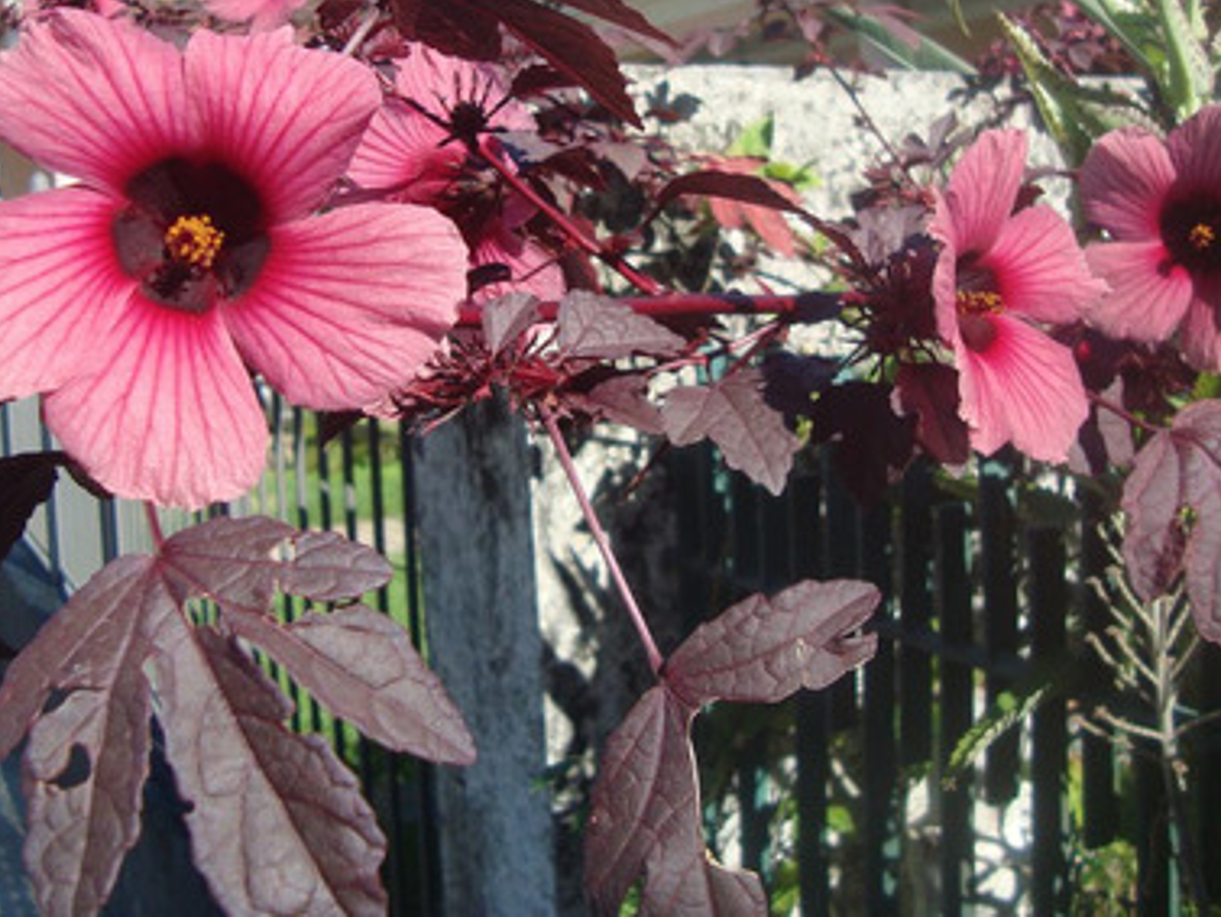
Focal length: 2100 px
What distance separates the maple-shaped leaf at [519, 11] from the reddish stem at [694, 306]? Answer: approx 77mm
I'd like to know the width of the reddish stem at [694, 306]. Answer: 5mm
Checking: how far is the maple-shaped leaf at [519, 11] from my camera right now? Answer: Estimated at 447mm.
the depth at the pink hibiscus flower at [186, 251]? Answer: Close to 436mm.
